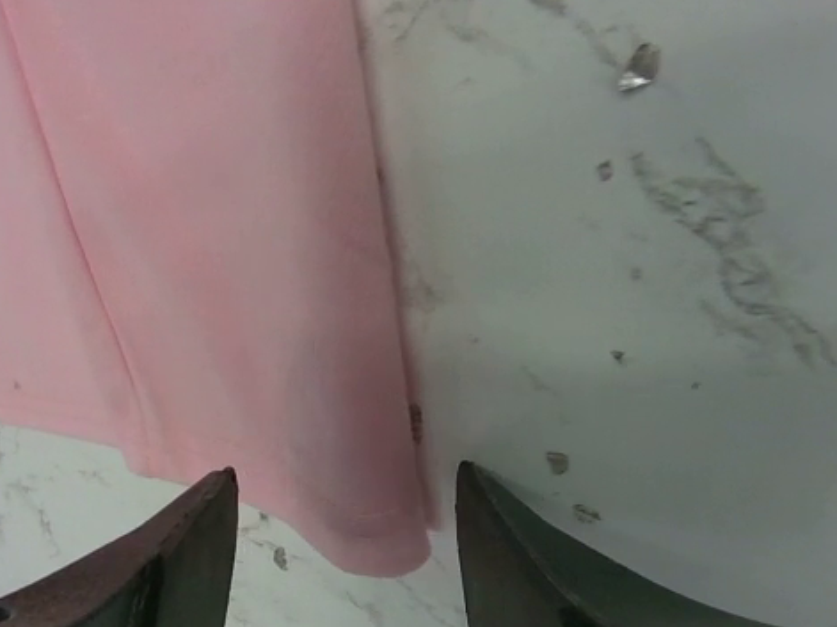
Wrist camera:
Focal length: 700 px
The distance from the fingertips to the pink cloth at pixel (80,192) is 10.9 cm.
